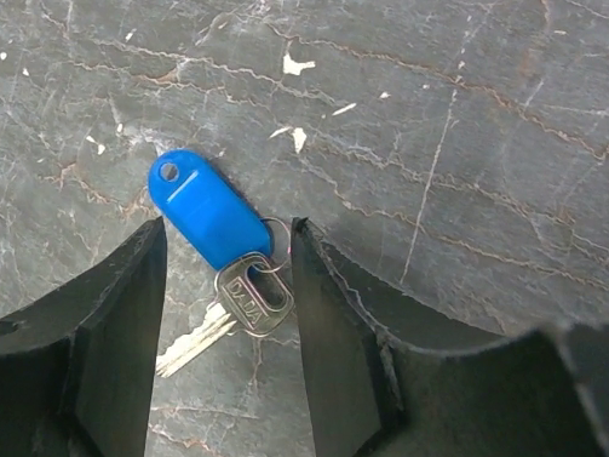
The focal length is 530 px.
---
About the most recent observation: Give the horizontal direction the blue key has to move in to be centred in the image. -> right
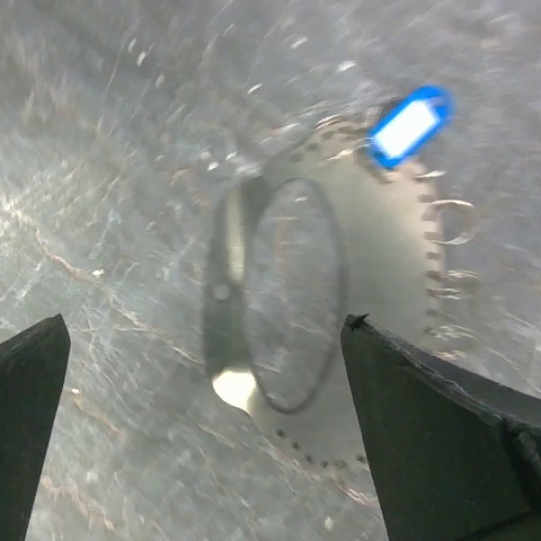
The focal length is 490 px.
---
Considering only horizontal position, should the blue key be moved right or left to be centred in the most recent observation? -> left
